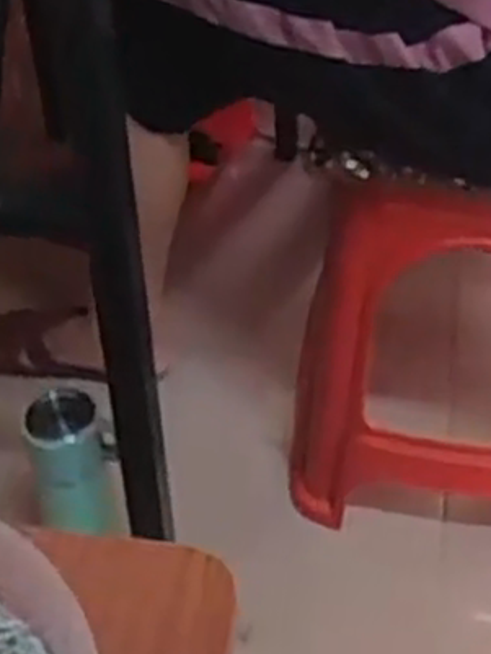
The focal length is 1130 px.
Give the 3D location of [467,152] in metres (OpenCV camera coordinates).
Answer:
(0.174, -0.137, 0.871)

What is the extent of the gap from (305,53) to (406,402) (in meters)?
0.58

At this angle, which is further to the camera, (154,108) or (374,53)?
(154,108)

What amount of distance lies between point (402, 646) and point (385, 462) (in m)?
0.25

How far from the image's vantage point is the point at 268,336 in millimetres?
1394

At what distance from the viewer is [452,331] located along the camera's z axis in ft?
4.25

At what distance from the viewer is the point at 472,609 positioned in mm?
1216

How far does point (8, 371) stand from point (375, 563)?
459 mm

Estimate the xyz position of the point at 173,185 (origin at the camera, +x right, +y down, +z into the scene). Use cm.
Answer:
(-7.0, -13.9, 109.8)

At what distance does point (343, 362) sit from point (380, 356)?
0.24m

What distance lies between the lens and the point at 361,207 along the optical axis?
2.993 feet

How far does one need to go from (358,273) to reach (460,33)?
26.8cm

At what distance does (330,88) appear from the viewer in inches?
33.45

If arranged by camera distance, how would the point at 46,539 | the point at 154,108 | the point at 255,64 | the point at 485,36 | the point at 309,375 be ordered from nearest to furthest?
the point at 46,539 → the point at 485,36 → the point at 255,64 → the point at 154,108 → the point at 309,375

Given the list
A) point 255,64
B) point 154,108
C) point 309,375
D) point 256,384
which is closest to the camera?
point 255,64

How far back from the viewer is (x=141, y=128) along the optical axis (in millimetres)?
1029

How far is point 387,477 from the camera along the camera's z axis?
3.640 feet

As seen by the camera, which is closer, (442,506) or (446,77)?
(446,77)

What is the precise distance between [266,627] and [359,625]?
0.10 m

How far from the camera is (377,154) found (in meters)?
0.90

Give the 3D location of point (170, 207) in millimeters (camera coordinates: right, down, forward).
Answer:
(-74, -118, 1114)

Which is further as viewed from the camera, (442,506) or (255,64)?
(442,506)

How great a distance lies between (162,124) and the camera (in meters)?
1.02
